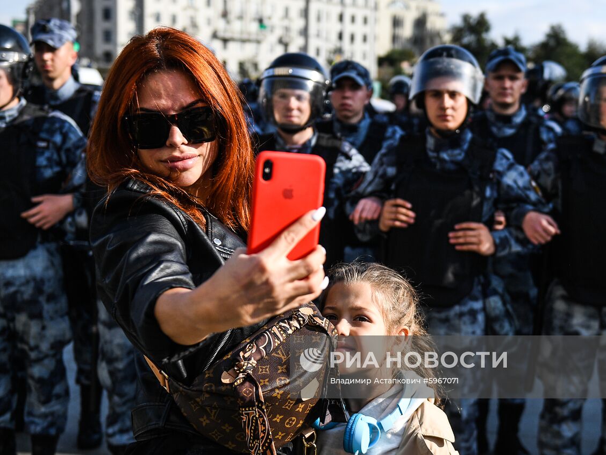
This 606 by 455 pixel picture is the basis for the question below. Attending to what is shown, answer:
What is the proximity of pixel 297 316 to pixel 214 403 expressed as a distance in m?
0.26

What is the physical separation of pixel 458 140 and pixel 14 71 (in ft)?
8.33

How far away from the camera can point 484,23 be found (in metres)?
61.7

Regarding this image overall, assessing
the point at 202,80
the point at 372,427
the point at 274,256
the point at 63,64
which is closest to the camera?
the point at 274,256

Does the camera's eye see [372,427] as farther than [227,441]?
Yes

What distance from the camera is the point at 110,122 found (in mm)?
1648

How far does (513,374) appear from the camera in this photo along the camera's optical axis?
14.8 feet

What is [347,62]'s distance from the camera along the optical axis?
21.4 feet

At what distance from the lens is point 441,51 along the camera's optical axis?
13.4 ft

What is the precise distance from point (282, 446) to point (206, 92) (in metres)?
0.83

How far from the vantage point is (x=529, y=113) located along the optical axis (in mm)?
6378

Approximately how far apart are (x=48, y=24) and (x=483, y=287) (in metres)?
3.72

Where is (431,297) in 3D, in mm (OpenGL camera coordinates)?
(597, -325, -3338)

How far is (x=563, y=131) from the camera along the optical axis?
7.17 meters

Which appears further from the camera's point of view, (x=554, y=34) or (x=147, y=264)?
(x=554, y=34)

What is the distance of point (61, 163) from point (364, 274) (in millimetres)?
2517

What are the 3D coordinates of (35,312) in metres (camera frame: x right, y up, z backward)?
(-1.47, -0.47, -3.91)

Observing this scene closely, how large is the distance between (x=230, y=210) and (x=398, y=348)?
0.78m

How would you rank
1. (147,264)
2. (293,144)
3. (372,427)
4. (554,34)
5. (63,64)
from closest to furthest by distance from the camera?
1. (147,264)
2. (372,427)
3. (293,144)
4. (63,64)
5. (554,34)

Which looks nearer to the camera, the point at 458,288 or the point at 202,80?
the point at 202,80

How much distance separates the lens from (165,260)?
1320 millimetres

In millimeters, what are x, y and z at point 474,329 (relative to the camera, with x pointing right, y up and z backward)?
(891, -531, -3736)

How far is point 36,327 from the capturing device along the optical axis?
3923 mm
